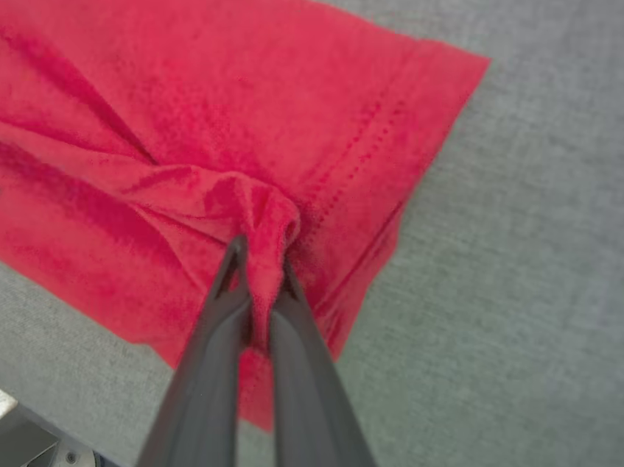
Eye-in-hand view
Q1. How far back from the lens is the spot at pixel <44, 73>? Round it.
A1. roughly 4in

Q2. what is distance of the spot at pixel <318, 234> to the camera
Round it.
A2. roughly 4in

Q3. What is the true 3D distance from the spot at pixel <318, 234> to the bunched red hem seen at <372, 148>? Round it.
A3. roughly 1in

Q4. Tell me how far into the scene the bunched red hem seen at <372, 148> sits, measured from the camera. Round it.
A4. roughly 4in

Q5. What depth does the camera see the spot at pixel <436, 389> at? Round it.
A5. roughly 4in

